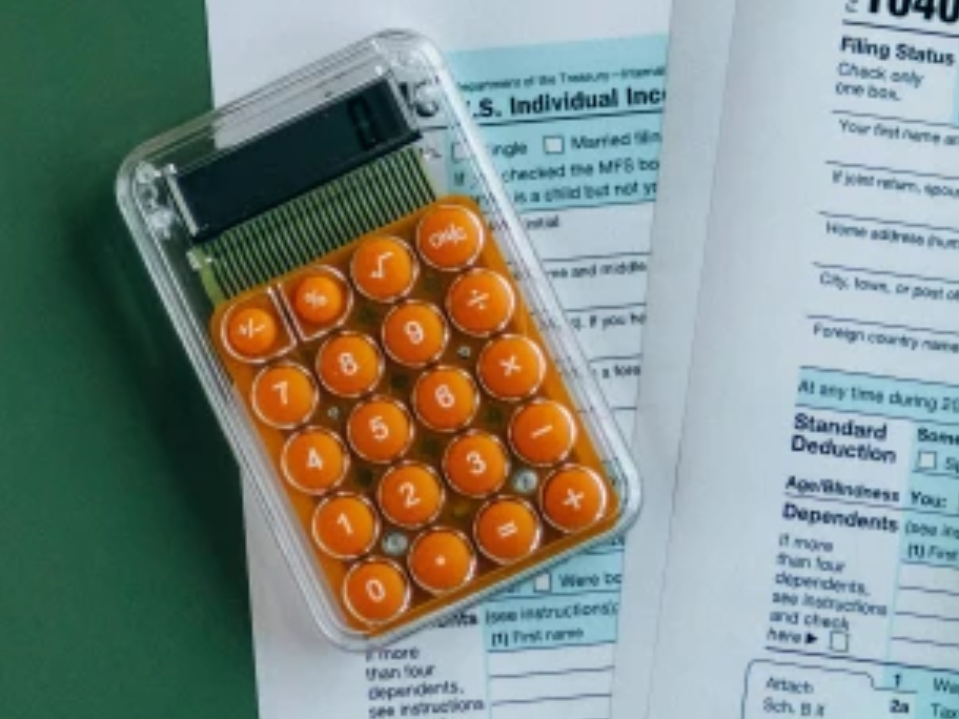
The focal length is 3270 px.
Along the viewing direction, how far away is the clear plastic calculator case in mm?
472
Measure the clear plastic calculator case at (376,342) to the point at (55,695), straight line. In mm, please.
73
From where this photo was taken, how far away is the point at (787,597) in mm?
474
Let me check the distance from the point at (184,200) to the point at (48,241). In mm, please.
24
